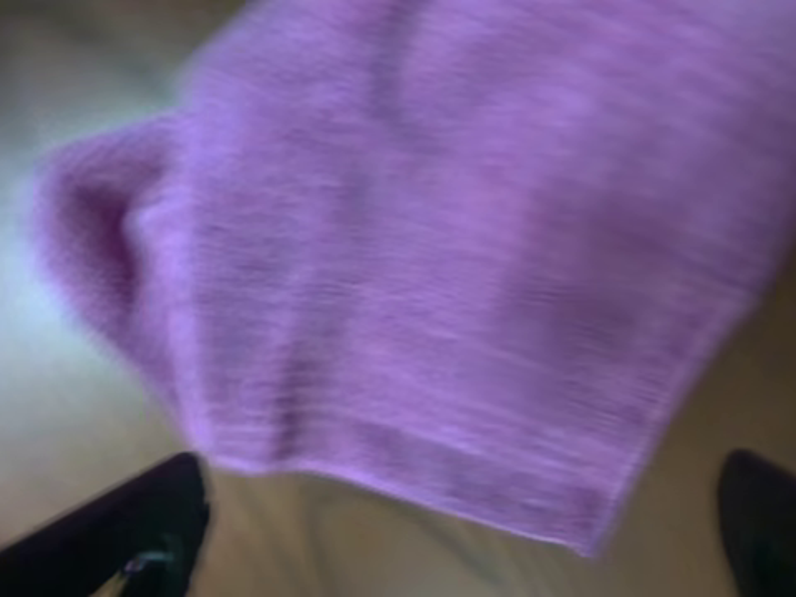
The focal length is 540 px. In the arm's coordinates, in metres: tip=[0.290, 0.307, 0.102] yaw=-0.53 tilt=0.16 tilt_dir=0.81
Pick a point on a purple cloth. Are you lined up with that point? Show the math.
Purple cloth: pixel (475, 289)
Where the gripper would land: (443, 308)
Offset right in the image ≈ 0.011 m
Offset up in the image ≈ 0.007 m
Image right, in the arm's axes = (cos(yaw), sin(yaw)) = (cos(-0.53), sin(-0.53)) = (0.863, -0.506)
Image up, in the arm's axes = (-sin(yaw), cos(yaw)) = (0.506, 0.863)
Move = offset right · image right + offset up · image up = 0.011 · (0.863, -0.506) + 0.007 · (0.506, 0.863) = (0.013, 0.000) m
New position = tip + move = (0.290, 0.307) + (0.013, 0.000) = (0.303, 0.307) m
Length of the move = √(0.013² + 0.000²) = 0.013 m
Lined up (within 0.02 m)? 0.013 < 0.02, so yes
